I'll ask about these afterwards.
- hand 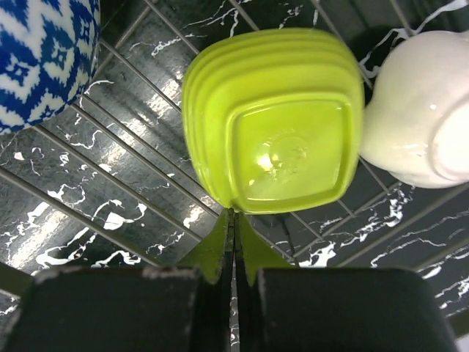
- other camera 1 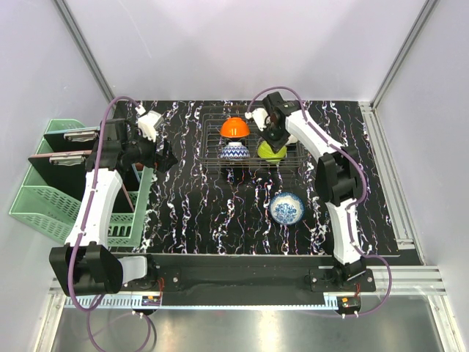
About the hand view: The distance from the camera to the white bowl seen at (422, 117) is 0.142m.
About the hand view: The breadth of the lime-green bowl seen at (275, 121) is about 0.089m.
